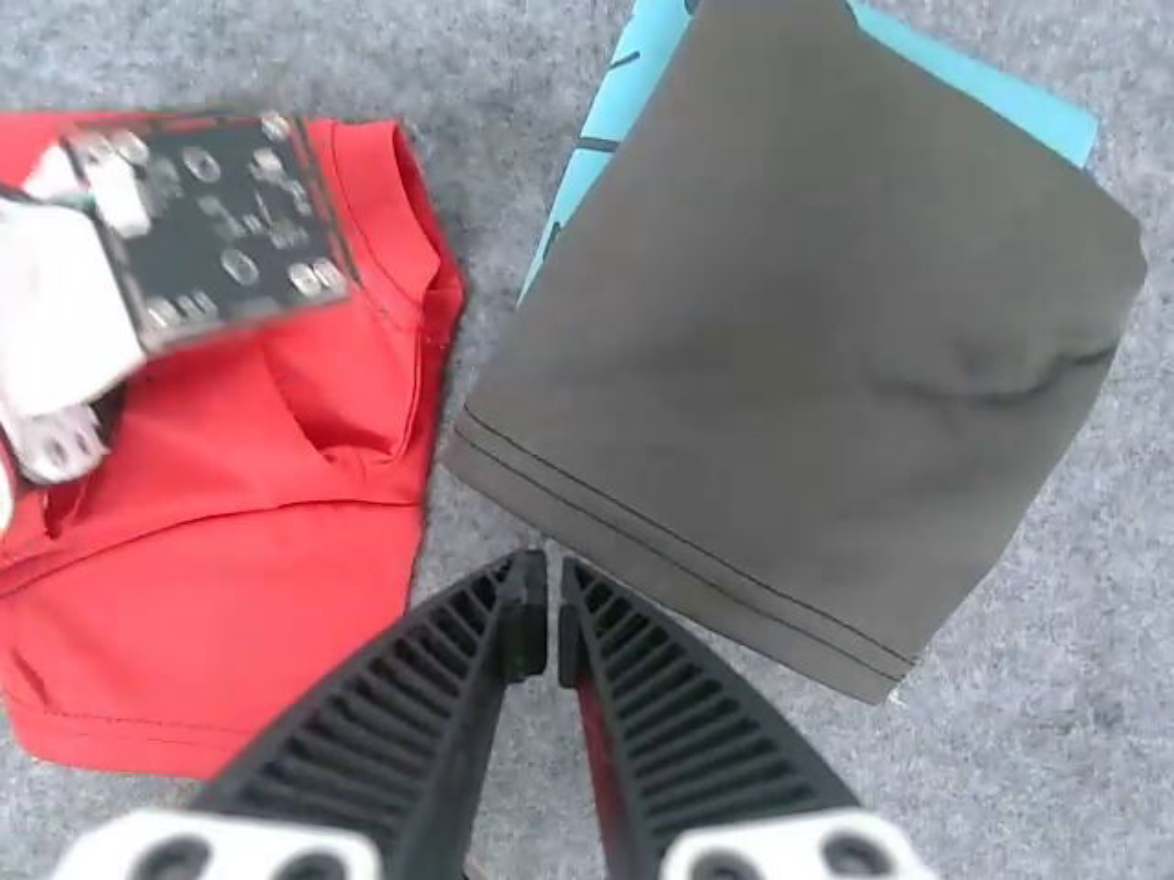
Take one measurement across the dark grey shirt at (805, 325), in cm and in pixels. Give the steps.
Real span ≈ 16.9 cm
Edges: (554, 204), (1064, 451)
Apparent span = √((1064 - 554)² + (451 - 204)²) = 567 px
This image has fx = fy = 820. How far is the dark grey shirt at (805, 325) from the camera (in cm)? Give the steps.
Distance from the camera = focal length · real span / apparent span = 820 · 16.9 / 567 = 24.4 cm
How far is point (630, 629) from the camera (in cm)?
11.6
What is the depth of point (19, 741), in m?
0.255
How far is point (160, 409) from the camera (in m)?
0.242
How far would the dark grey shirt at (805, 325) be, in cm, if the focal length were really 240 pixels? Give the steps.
Distance from the camera = focal length · real span / apparent span = 240 · 16.9 / 567 = 7.2 cm
